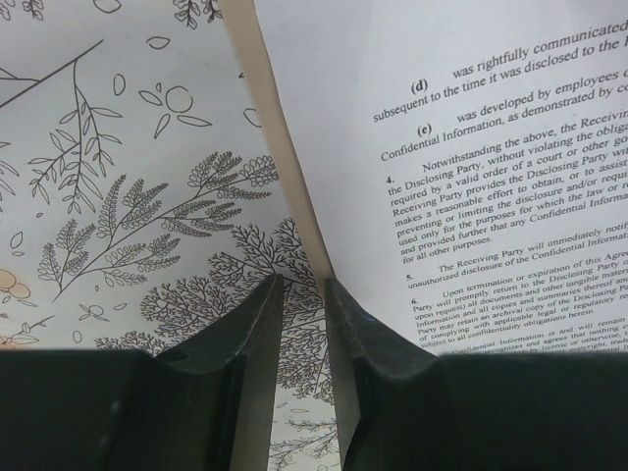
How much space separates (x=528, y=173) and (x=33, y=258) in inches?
7.15

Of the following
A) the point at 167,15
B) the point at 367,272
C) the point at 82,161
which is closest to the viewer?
the point at 167,15

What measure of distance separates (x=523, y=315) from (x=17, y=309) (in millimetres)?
211

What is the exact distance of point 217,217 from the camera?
137mm

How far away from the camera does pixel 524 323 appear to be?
15.9 cm

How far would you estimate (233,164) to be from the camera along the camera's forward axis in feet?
0.415

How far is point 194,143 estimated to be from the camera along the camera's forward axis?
0.404ft

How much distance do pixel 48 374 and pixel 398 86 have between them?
110 mm

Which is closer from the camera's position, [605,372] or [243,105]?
[605,372]

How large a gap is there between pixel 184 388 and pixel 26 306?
6.22 inches

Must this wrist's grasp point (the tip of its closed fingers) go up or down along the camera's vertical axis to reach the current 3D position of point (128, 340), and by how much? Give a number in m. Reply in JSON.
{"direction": "down", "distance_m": 0.027}

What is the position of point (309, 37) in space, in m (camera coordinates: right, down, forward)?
(0.001, -0.056, 0.107)

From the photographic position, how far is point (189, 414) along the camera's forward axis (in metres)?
0.043

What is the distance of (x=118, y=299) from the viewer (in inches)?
6.17

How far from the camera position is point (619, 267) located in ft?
0.472

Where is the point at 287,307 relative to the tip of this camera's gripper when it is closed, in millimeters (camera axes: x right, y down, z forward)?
(-7, 10, 9)

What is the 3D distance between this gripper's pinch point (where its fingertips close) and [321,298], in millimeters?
11

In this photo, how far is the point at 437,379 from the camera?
0.110 ft

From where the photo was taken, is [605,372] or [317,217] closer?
[605,372]

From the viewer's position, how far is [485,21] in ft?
0.341

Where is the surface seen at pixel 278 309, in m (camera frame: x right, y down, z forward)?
(-0.009, 0.022, 0.121)

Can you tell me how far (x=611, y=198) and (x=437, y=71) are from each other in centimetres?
7.8

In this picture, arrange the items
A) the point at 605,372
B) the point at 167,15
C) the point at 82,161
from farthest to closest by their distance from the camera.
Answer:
the point at 82,161 > the point at 167,15 > the point at 605,372

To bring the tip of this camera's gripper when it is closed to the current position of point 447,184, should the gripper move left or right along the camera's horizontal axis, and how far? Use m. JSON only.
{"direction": "right", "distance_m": 0.049}

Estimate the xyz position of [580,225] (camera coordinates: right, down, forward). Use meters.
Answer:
(0.097, -0.005, 0.135)

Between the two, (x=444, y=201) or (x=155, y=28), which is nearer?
(x=155, y=28)

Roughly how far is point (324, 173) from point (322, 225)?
0.020 m
